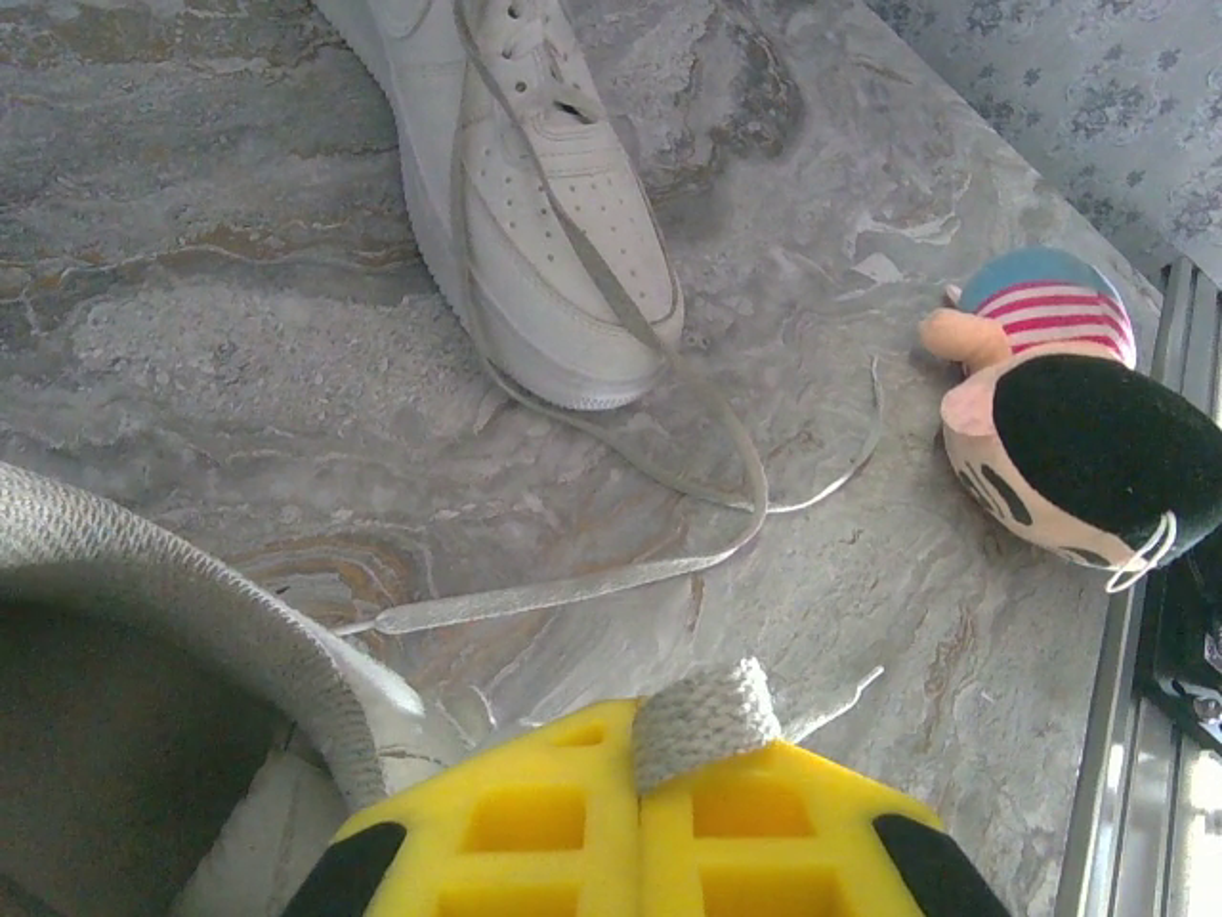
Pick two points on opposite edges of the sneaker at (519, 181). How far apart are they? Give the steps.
Actual size ≈ 8.3 cm
Edge pixels: (412, 227), (618, 140)
Size in the image = sqrt((618 - 412)^2 + (227 - 140)^2) = 224 px
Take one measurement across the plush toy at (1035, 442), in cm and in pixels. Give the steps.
Actual size ≈ 8.5 cm
Edge pixels: (971, 492), (1133, 368)
Size in the image = sqrt((1133 - 971)^2 + (492 - 368)^2) = 204 px
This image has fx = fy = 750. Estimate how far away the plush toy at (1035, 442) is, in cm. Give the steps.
Distance from the camera = focal length * actual size / size in the image = 750 * 8.5 / 204 = 31.2 cm
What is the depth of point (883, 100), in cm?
49.0
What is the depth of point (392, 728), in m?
0.12
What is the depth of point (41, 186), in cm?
23.8
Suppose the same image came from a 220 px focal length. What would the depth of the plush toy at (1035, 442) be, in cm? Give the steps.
Distance from the camera = focal length * actual size / size in the image = 220 * 8.5 / 204 = 9.2 cm
